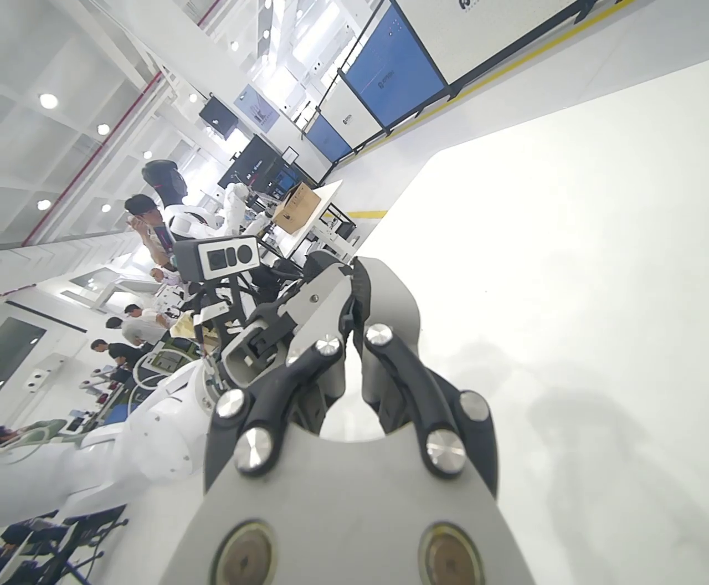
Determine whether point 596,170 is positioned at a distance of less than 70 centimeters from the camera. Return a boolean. True
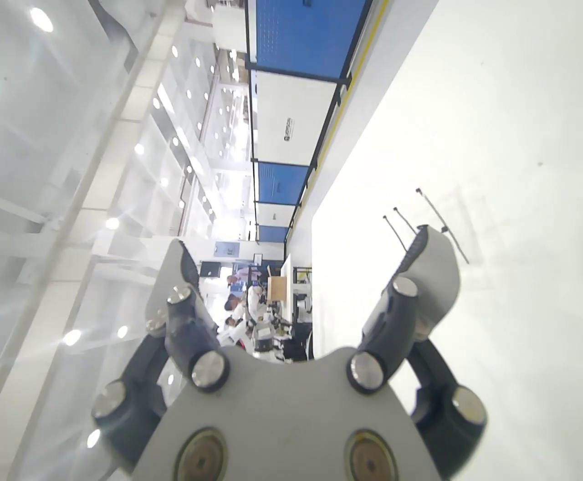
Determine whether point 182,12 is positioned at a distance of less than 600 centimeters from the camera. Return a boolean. True
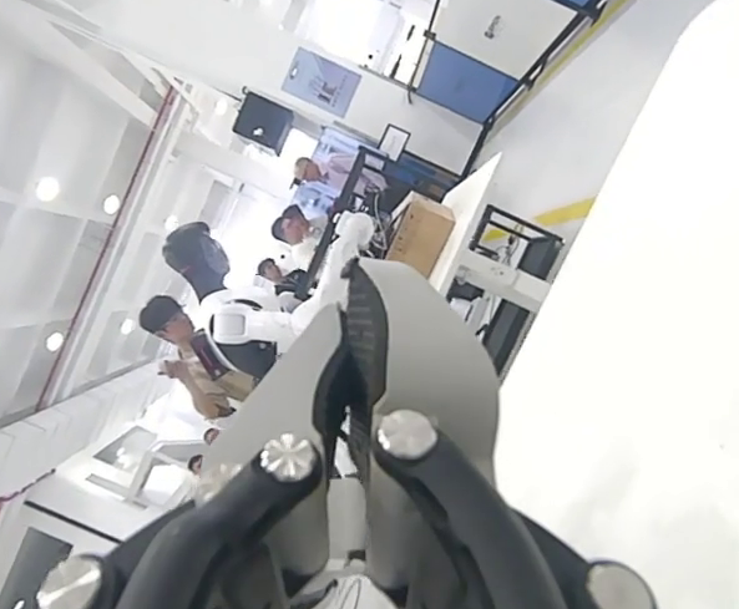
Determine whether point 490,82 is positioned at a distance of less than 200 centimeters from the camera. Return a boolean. False
